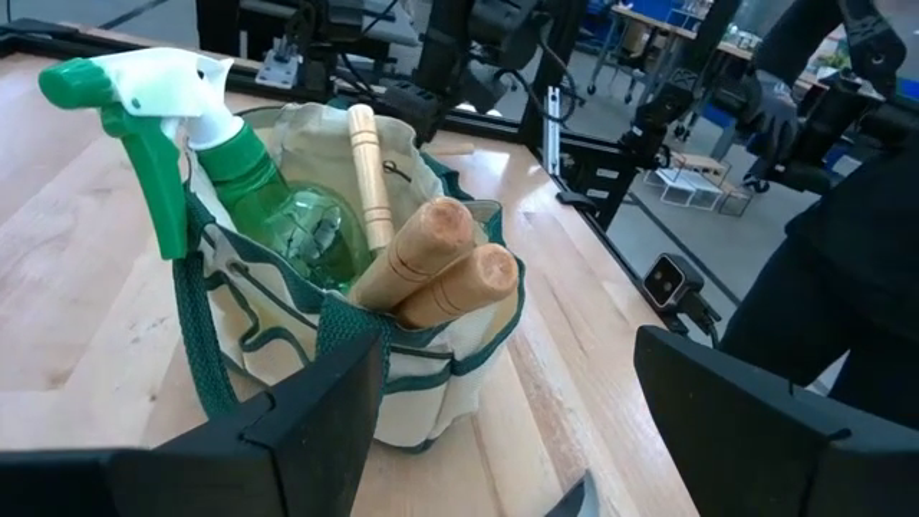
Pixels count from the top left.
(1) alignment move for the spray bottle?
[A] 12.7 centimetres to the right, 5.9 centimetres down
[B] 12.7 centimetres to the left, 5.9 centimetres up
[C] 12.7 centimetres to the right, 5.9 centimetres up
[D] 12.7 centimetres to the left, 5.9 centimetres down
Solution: B
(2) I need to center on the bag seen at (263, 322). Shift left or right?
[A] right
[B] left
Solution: B
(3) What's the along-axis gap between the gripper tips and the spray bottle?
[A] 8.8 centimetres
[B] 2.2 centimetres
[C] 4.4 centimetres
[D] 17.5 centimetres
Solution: A
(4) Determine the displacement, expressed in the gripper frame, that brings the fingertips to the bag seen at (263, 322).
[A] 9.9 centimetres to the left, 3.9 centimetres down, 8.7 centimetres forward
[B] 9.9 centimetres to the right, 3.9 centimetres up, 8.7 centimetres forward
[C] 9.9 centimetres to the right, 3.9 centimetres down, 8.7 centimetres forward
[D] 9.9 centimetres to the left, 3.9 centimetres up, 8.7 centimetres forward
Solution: A
